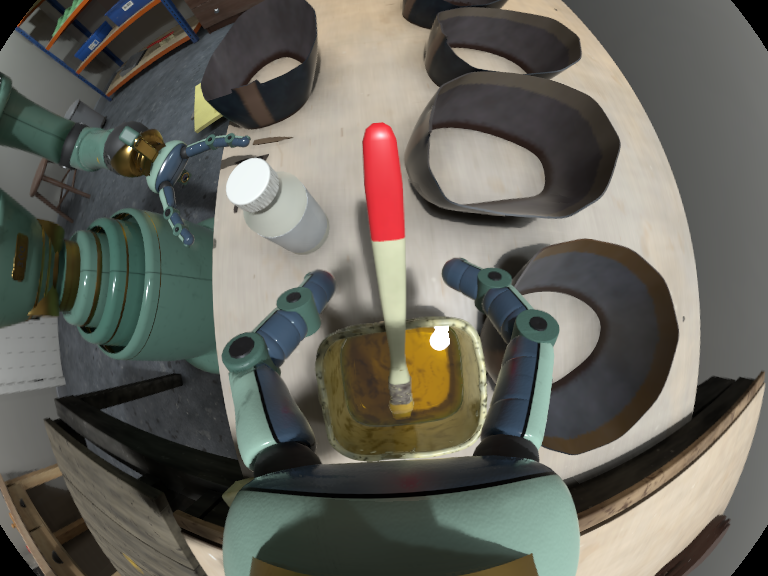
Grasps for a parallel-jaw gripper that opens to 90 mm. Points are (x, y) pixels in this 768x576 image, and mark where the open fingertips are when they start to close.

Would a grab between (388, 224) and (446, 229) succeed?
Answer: No

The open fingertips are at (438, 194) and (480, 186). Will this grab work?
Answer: No

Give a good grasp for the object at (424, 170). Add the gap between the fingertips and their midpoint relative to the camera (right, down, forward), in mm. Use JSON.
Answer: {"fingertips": [[402, 175], [444, 164]], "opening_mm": 36, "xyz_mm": [32, -95, 204]}

